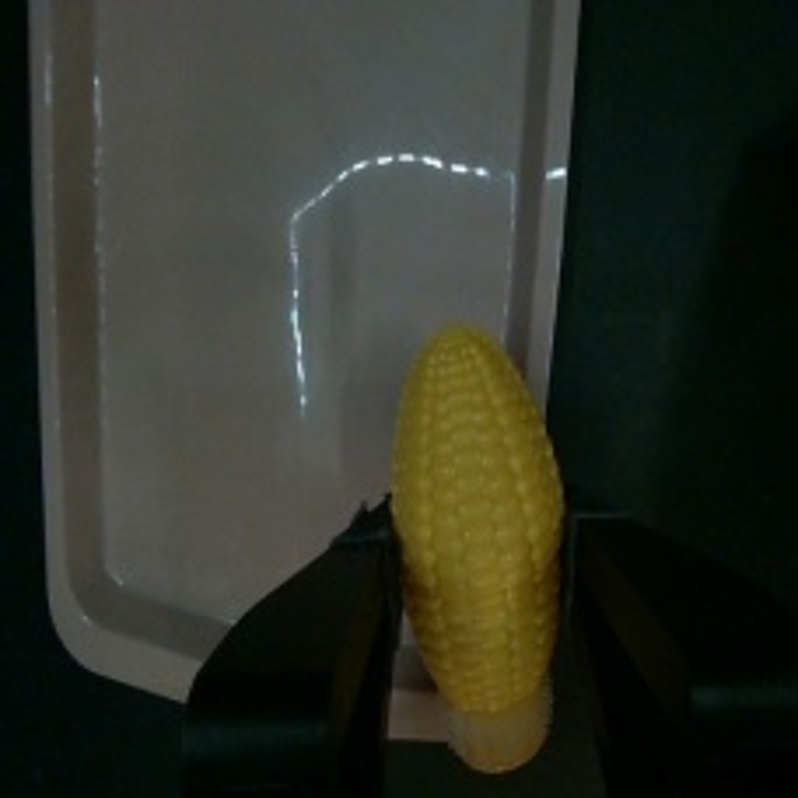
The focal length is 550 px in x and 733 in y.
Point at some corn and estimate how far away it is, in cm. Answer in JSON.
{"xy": [477, 495], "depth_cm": 11.1}
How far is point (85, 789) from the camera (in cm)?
19.8
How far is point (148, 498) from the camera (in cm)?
17.7
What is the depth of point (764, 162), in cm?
14.6
